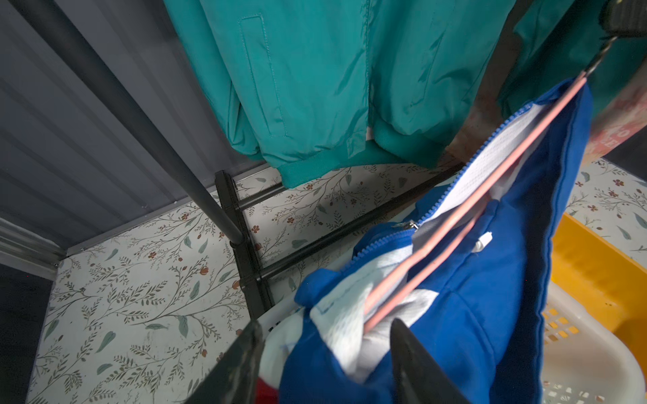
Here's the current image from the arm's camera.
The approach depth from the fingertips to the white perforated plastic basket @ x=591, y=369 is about 2.8in.
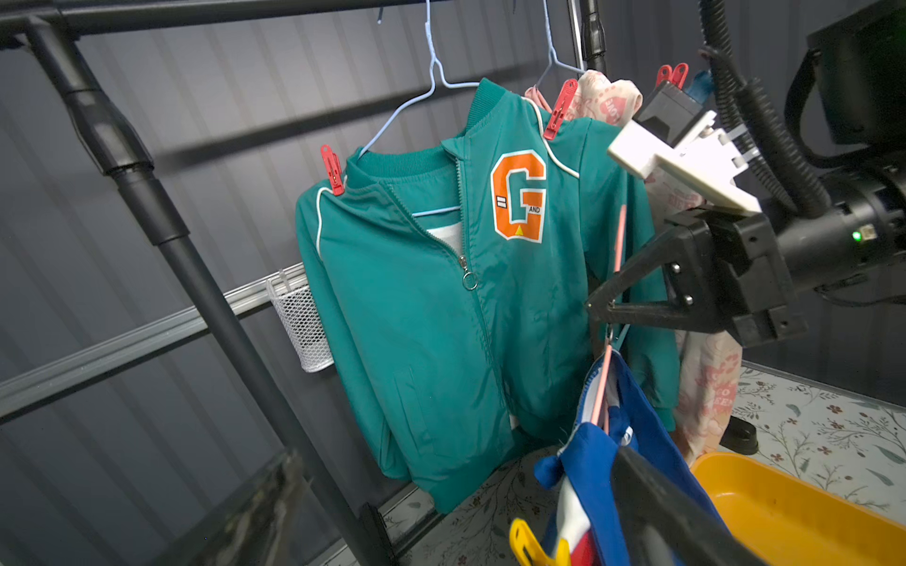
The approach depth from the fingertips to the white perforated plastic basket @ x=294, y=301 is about 11.1in.
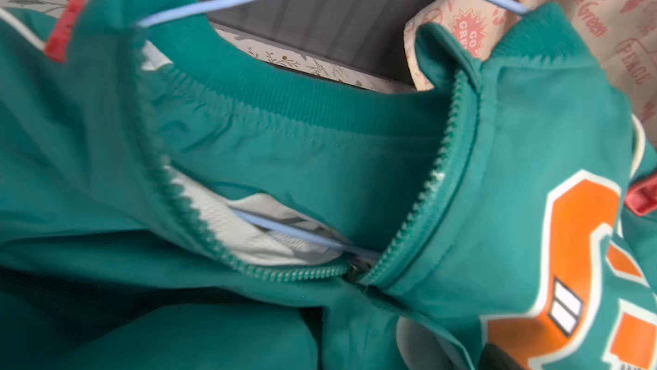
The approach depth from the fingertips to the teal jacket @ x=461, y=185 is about 0.7in.
